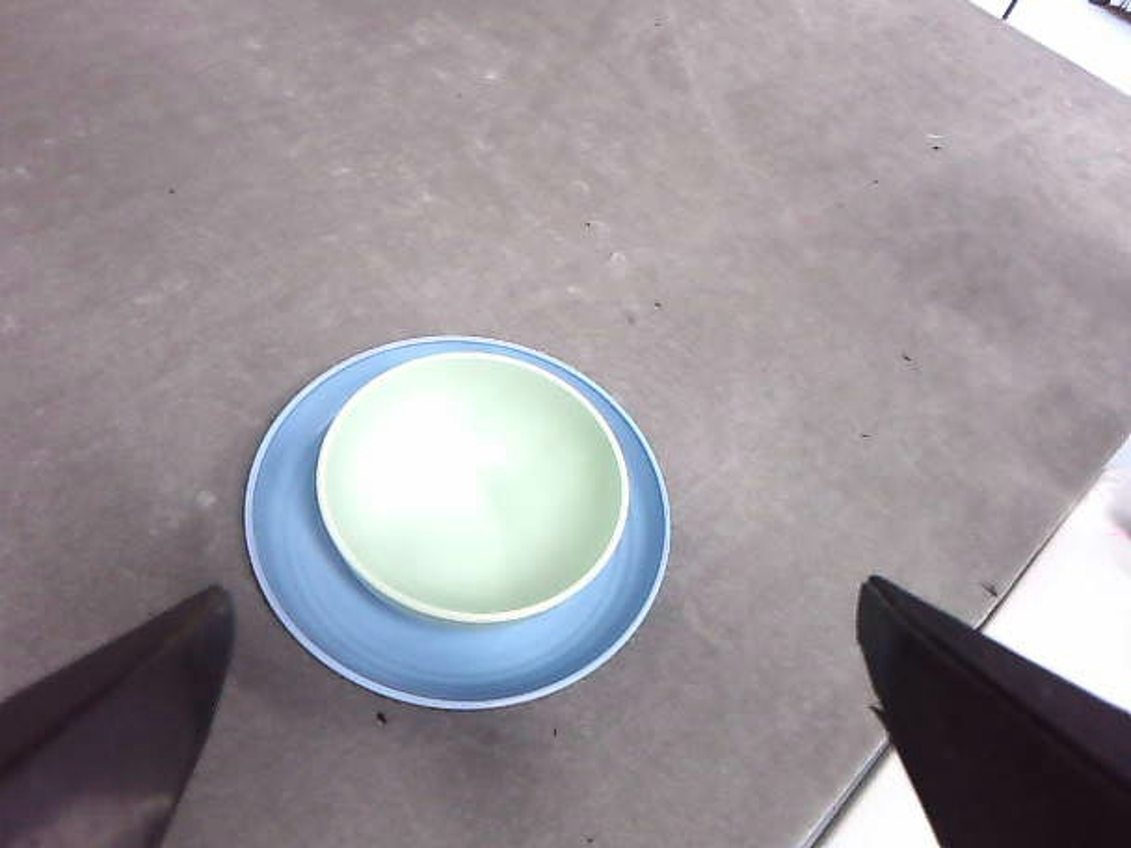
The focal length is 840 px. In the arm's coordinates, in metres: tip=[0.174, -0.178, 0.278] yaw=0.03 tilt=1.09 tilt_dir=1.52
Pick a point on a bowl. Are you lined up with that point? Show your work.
Bowl: pixel (473, 486)
Where the gripper would land, going straight down: below the image
Gap right in the image ≈ -0.007 m
Gap up in the image ≈ 0.194 m
Image right, in the arm's axes = (cos(yaw), sin(yaw)) = (cos(0.03), sin(0.03)) = (1.000, 0.030)
Image up, in the arm's axes = (-sin(yaw), cos(yaw)) = (-0.030, 1.000)
Move = gap right * image right + gap up * image up = -0.007 * (1.000, 0.030) + 0.194 * (-0.030, 1.000) = (-0.013, 0.194) m
Target = tip + move = (0.174, -0.178) + (-0.013, 0.194) = (0.161, 0.016) m
Distance to move = sqrt((-0.013)^2 + 0.194^2) = 0.194 m
Lined up (within 0.02 m)? 0.194 >= 0.02, so no
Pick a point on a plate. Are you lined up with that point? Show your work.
Plate: pixel (633, 558)
Where the gripper would land, going straight down: below the image
Gap right in the image ≈ 0.074 m
Gap up in the image ≈ 0.157 m
Image right, in the arm's axes = (cos(yaw), sin(yaw)) = (cos(0.03), sin(0.03)) = (1.000, 0.030)
Image up, in the arm's axes = (-sin(yaw), cos(yaw)) = (-0.030, 1.000)
Move = gap right * image right + gap up * image up = 0.074 * (1.000, 0.030) + 0.157 * (-0.030, 1.000) = (0.069, 0.159) m
Target = tip + move = (0.174, -0.178) + (0.069, 0.159) = (0.243, -0.019) m
Distance to move = sqrt(0.069^2 + 0.159^2) = 0.173 m
Lined up (within 0.02 m)? 0.173 >= 0.02, so no
